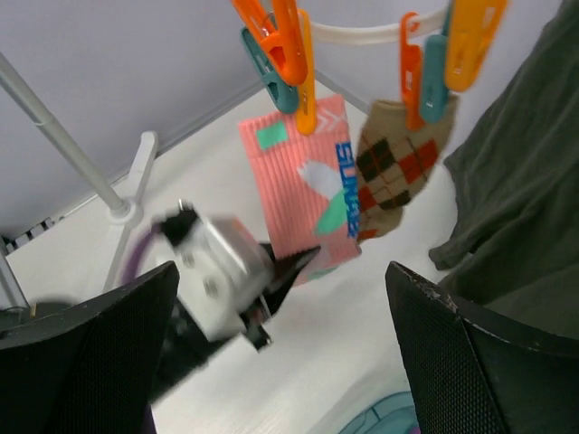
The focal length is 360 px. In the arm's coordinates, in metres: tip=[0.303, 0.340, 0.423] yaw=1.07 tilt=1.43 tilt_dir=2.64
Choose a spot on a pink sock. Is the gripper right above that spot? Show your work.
Pink sock: pixel (304, 174)
Going straight down, the gripper lands at: (296, 388)
Offset right in the image ≈ 0.013 m
Offset up in the image ≈ 0.108 m
Image right, in the arm's axes = (cos(yaw), sin(yaw)) = (cos(1.07), sin(1.07)) = (0.480, 0.877)
Image up, in the arm's axes = (-sin(yaw), cos(yaw)) = (-0.877, 0.480)
Move = offset right · image right + offset up · image up = 0.013 · (0.480, 0.877) + 0.108 · (-0.877, 0.480) = (-0.088, 0.063) m
Target = tip + move = (0.303, 0.340) + (-0.088, 0.063) = (0.215, 0.403) m
Distance to move = √((-0.088)² + 0.063²) = 0.108 m
Lined up (within 0.02 m)? 0.108 ≥ 0.02, so no
